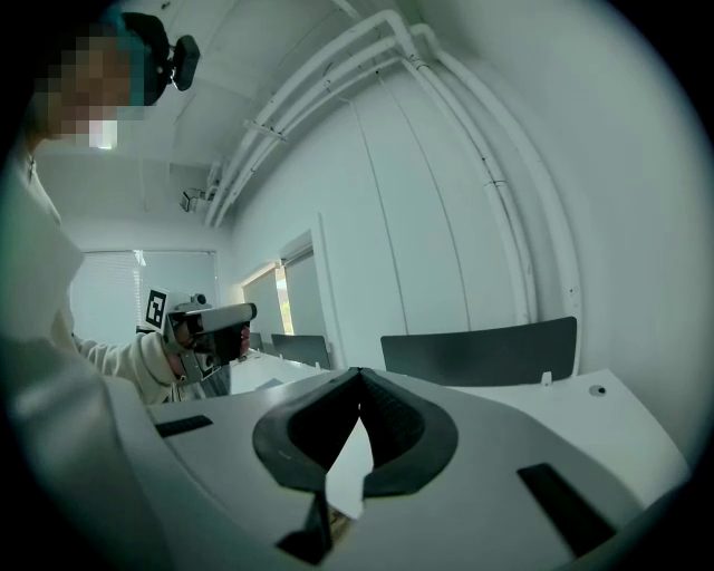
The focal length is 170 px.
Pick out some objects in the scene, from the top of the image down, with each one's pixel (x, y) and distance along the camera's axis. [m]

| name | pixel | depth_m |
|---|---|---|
| white pipe | [260, 155] | 1.291 |
| white window blind | [304, 293] | 1.536 |
| white window blind | [268, 321] | 1.931 |
| black desk divider panel | [256, 339] | 1.761 |
| black desk divider panel | [309, 350] | 1.116 |

